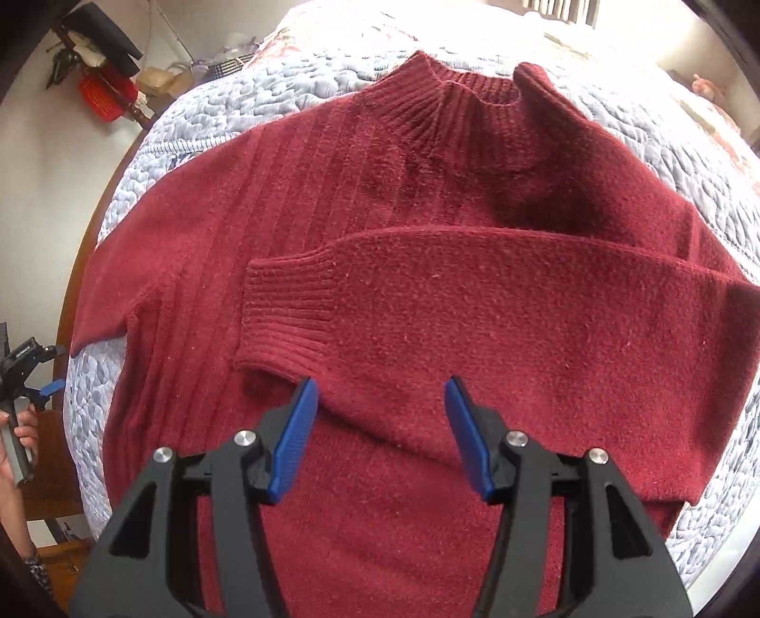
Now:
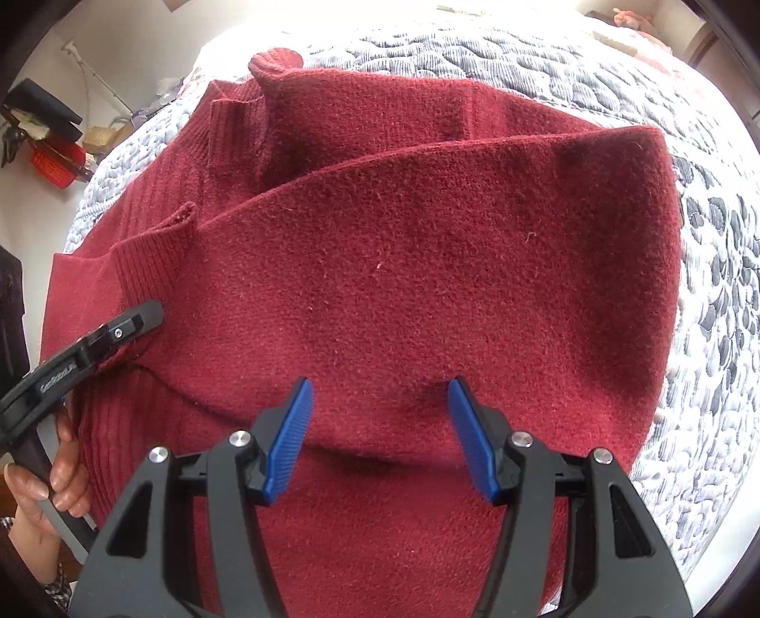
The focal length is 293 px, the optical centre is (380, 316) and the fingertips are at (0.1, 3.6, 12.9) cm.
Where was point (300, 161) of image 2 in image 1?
[582, 218]
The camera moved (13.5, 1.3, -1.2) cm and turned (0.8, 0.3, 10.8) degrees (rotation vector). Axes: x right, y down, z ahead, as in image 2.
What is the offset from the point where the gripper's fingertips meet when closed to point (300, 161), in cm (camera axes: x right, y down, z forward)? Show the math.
Same point in image 1: (582, 218)
Lens distortion: too large to triangulate
Depth by eye ≈ 13.3 cm
Right of the camera ≈ -4.2 cm
Down from the camera ≈ -8.1 cm
From the fingertips = (right, down, depth) - fingertips = (-4.2, -8.1, 13.3) - (0.1, 3.6, 12.9) = (-4.3, -11.7, 0.4) cm
Between the fingers? no
